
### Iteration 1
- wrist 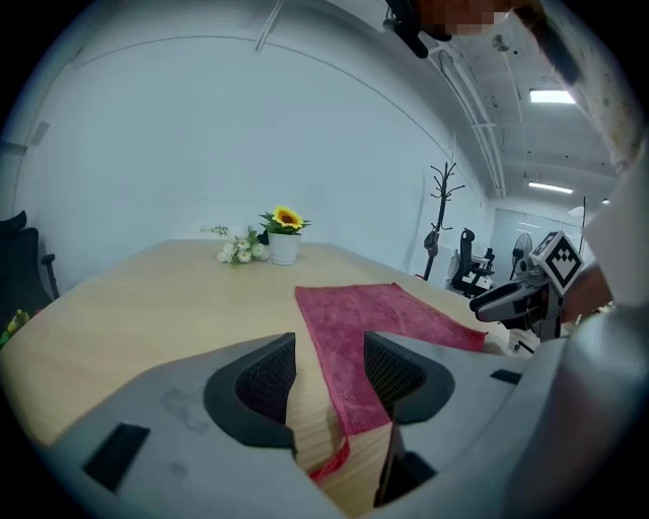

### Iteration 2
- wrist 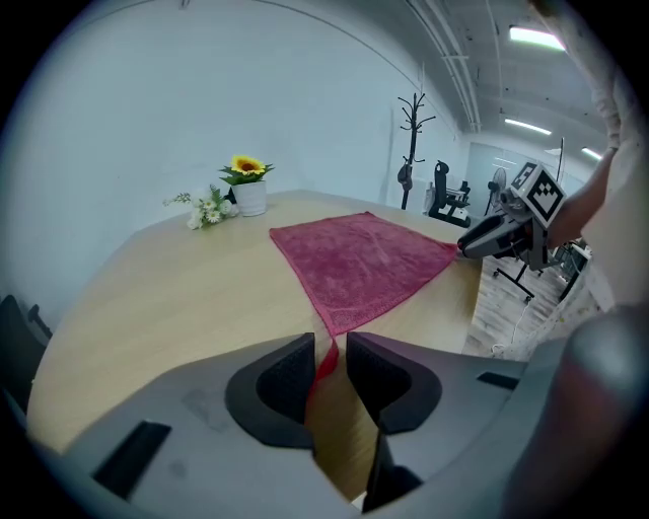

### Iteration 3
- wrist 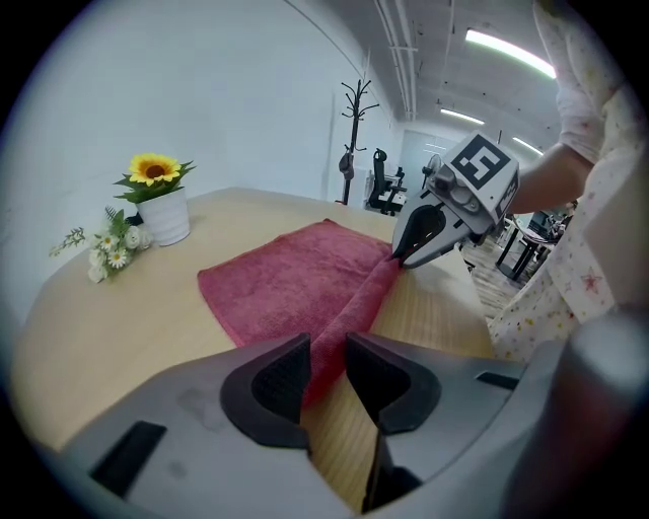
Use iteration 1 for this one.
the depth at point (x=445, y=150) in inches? Roughly 59.5 inches from the viewpoint.
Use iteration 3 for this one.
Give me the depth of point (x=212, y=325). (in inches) Somewhere near 4.8 inches.
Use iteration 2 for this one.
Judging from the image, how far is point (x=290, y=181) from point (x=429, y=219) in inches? Just about 32.7 inches.
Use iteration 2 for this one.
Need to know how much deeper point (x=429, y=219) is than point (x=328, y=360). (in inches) That's about 11.8 inches.
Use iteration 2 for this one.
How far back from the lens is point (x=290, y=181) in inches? It's 35.9 inches away.
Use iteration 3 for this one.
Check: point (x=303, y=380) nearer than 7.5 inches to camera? yes
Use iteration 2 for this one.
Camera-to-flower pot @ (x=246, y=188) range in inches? The flower pot @ (x=246, y=188) sits about 14.6 inches away.
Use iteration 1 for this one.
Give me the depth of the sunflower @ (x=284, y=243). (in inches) The camera is 17.2 inches from the sunflower @ (x=284, y=243).
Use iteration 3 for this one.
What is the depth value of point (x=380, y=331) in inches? Estimated at 5.3 inches.
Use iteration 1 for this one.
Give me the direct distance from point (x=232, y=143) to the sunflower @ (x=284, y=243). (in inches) Around 28.1 inches, point to point.
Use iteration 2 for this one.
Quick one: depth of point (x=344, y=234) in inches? It's about 11.5 inches away.
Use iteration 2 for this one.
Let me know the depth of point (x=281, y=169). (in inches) Its depth is about 33.1 inches.
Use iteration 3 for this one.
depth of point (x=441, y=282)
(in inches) I'd estimate 7.8 inches.
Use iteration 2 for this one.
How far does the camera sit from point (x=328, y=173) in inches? I'd say 41.4 inches.
